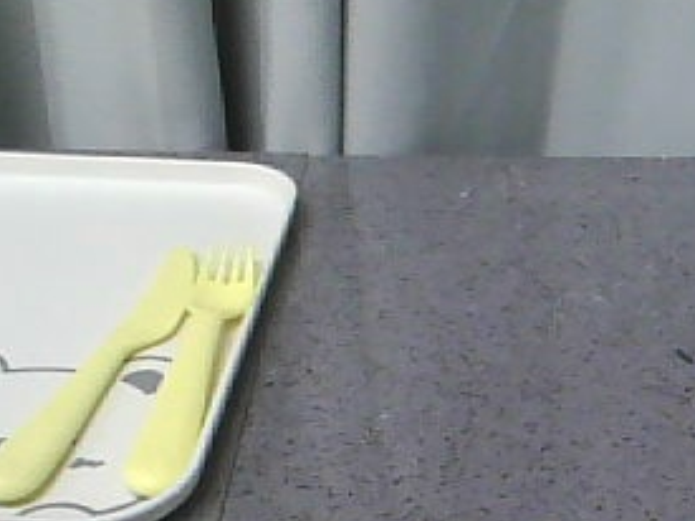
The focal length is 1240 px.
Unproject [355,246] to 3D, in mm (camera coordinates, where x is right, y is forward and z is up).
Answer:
(4, 569, 6)

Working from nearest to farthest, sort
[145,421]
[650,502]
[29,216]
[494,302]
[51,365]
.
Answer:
[650,502] < [145,421] < [51,365] < [494,302] < [29,216]

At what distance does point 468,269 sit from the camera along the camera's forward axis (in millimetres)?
547

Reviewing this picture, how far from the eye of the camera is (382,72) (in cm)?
64.2

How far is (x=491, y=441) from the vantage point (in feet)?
1.44

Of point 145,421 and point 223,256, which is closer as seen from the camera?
point 145,421

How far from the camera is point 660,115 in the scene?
2.160 ft

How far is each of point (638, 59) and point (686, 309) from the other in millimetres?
186

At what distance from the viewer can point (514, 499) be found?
409 mm

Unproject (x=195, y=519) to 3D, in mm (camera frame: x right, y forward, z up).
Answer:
(-49, 408, -84)

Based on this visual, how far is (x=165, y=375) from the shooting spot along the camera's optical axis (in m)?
0.47

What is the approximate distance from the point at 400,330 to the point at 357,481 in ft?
0.32

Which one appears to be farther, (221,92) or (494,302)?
(221,92)

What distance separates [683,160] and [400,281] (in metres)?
0.19

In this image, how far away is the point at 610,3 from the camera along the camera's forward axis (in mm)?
640

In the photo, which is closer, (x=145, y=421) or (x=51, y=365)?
(x=145, y=421)

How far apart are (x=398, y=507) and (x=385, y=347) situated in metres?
0.10

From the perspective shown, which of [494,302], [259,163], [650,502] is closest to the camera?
[650,502]

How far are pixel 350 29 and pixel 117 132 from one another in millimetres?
137

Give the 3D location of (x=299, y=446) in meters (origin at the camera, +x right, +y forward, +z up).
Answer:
(-0.017, 0.440, -0.066)

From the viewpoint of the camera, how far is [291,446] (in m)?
0.44

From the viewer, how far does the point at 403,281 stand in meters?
0.54

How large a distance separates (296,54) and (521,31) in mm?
118
